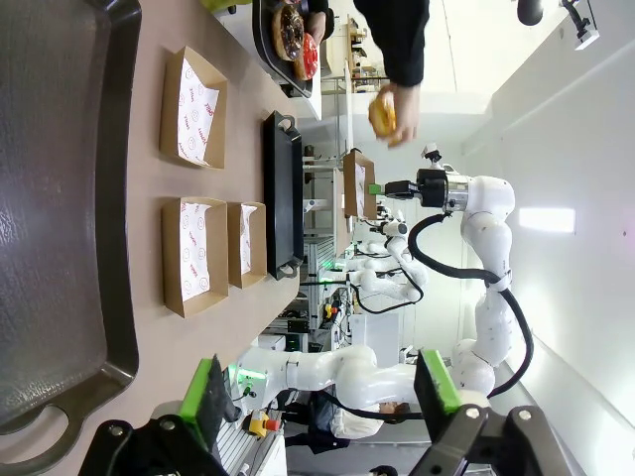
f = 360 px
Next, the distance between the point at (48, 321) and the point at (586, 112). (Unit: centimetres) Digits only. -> 289.6
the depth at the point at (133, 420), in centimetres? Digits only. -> 31.8
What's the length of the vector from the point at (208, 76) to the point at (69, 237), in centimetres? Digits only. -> 32.5
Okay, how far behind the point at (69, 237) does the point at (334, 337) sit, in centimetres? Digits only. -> 234.6
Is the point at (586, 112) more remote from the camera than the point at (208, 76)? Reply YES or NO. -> YES
